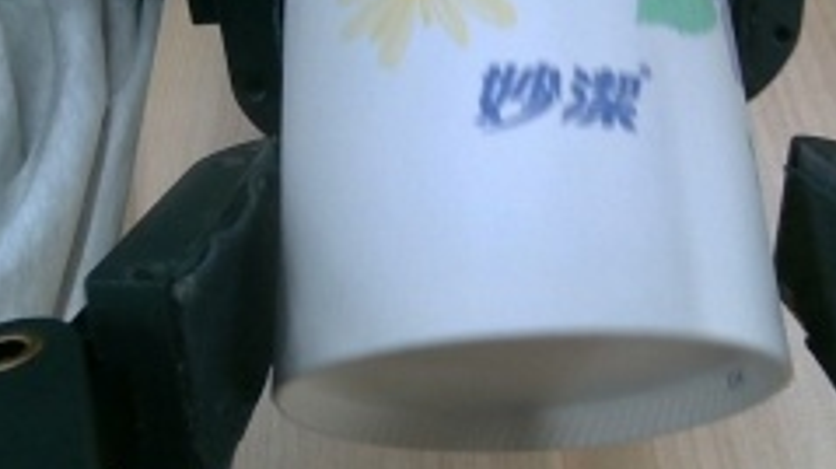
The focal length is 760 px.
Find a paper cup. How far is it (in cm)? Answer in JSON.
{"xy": [529, 309], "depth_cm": 6.0}
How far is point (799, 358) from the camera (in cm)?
17.4
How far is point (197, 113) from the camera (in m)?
0.238
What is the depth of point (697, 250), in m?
0.066
